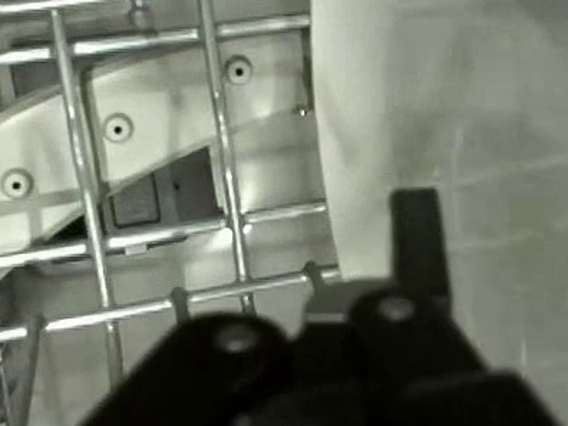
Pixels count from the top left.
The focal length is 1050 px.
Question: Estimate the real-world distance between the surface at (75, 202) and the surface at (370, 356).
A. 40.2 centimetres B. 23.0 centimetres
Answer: B. 23.0 centimetres

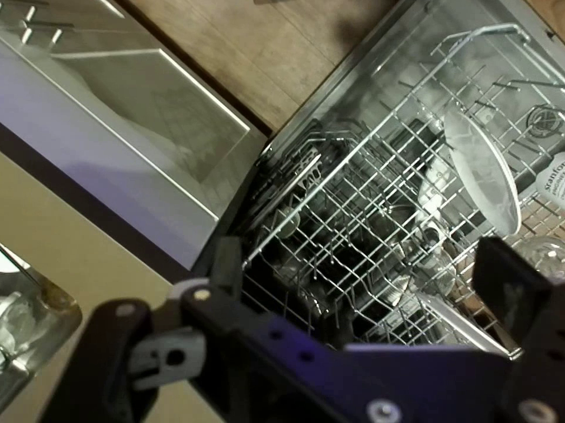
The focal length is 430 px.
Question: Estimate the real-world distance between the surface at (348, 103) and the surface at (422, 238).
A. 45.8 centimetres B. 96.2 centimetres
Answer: A. 45.8 centimetres

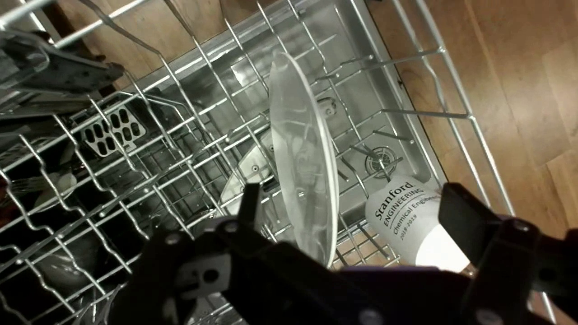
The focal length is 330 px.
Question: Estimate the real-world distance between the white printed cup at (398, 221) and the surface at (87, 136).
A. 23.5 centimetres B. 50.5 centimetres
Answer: B. 50.5 centimetres

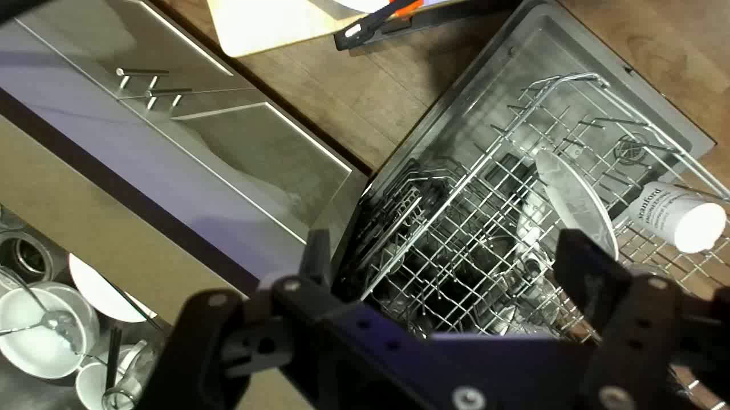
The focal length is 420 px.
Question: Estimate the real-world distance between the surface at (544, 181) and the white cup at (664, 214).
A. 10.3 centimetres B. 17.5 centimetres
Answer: B. 17.5 centimetres

